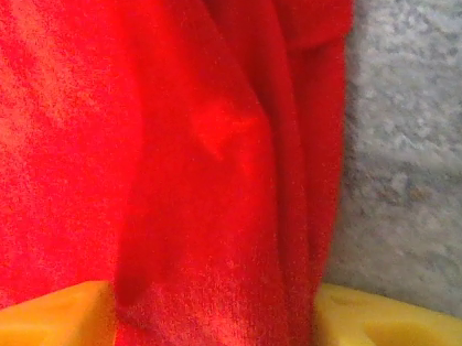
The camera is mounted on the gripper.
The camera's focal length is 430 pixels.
Query: Are my finger tips less than 0.8 in off from the red cloth near x=101, y=99?
Result: no
